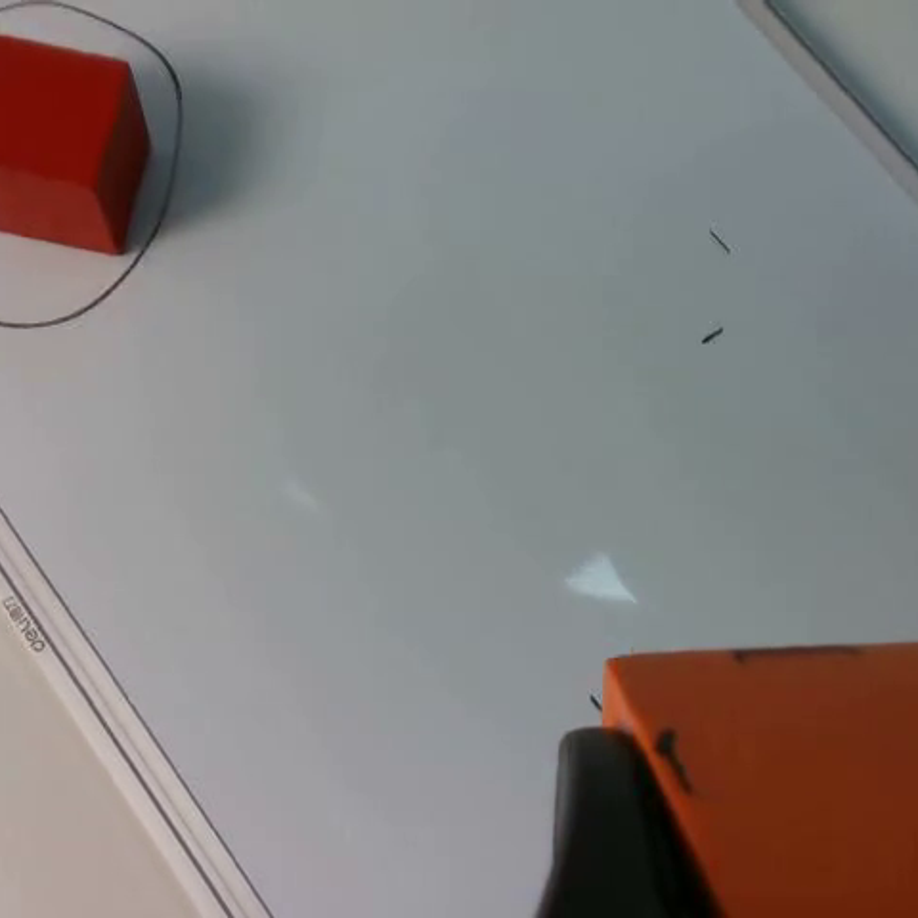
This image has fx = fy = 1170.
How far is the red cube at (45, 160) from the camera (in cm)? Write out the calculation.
True size ≈ 6.9 cm
Opposite edges: (29, 237), (70, 50)
Size in the image = √((70 − 29)² + (237 − 50)²) = 191 px
Depth = focal length × true size ÷ size in the image = 1170 × 6.9 ÷ 191 = 42.3 cm
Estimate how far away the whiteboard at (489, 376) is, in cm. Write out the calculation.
True size ≈ 35.9 cm
Opposite edges: (88, 636), (853, 142)
Size in the image = √((853 − 88)² + (636 − 142)²) = 911 px
Depth = focal length × true size ÷ size in the image = 1170 × 35.9 ÷ 911 = 46.1 cm
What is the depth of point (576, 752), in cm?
10.8
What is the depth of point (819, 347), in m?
0.46
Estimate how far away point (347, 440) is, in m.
0.43
